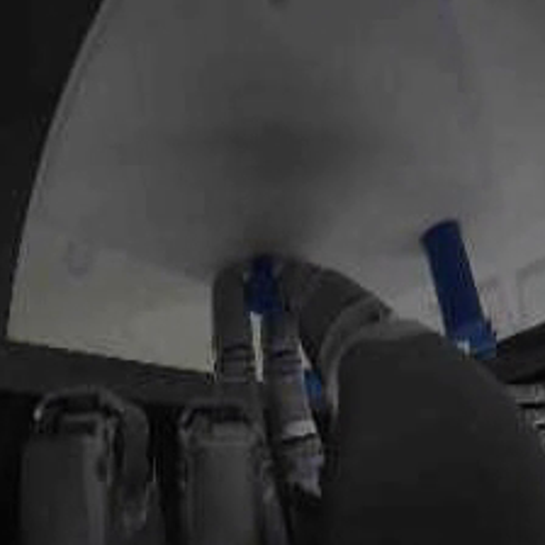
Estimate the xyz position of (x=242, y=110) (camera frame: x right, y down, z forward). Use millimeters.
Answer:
(-8, -30, 76)

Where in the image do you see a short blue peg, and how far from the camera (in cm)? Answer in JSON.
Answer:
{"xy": [458, 283], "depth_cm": 10.7}

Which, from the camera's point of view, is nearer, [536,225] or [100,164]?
[100,164]

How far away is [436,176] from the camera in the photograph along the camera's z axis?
9.8cm

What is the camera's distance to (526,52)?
2.51 inches

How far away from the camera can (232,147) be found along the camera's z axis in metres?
0.08

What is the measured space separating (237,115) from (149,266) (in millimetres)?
60

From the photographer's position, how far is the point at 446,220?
116mm

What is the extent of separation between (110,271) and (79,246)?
16mm

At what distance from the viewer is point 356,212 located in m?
0.11

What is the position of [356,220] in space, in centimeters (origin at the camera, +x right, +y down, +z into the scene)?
(2.8, -1.5, 11.3)

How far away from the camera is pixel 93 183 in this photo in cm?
8.4

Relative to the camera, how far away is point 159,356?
18.4cm

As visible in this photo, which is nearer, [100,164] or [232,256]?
[100,164]

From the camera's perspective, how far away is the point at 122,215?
0.10m

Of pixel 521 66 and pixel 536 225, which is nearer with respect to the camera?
pixel 521 66

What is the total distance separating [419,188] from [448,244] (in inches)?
0.98

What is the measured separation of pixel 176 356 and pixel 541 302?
0.28 metres
